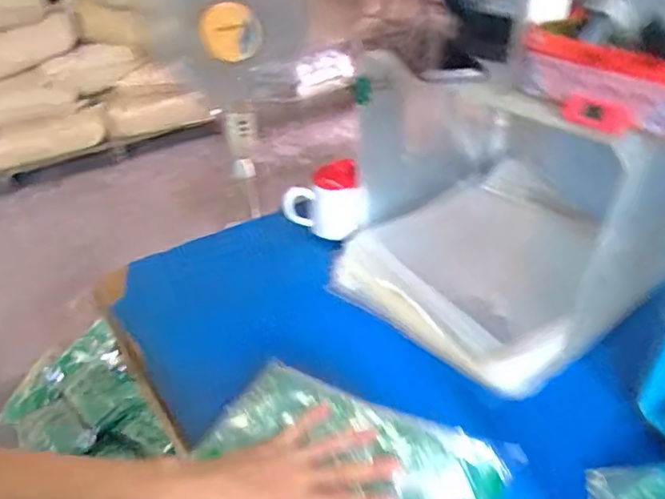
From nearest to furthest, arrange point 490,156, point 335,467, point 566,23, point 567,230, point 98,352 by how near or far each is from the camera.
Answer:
point 335,467
point 566,23
point 567,230
point 490,156
point 98,352

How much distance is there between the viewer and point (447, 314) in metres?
0.671

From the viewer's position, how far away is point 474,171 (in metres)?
0.903

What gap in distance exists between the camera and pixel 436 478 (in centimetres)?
42.9

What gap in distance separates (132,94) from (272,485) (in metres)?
2.661

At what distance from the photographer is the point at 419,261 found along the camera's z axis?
803 mm

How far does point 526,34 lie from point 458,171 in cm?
39.4

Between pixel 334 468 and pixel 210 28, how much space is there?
1100 mm

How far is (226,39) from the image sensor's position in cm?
129.9

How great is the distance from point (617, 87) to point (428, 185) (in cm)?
39.9

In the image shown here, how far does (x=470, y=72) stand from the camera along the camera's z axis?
552mm

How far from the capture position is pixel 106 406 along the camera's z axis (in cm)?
140.5

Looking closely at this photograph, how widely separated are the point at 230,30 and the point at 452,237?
0.772m

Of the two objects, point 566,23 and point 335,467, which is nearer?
point 335,467

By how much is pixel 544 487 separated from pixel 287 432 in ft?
0.814

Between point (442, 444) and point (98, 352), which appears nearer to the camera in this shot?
point (442, 444)

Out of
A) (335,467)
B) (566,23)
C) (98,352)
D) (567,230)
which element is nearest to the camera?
(335,467)

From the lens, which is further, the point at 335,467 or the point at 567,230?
the point at 567,230

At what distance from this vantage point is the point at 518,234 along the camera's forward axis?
79.0cm

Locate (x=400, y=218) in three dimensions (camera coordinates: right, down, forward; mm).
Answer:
(107, -44, 796)

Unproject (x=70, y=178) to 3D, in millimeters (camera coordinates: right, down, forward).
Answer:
(-1182, -306, 2548)

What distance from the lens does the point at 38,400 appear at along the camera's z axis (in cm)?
148.7

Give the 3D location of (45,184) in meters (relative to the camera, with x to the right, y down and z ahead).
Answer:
(-1.318, -0.281, 2.598)
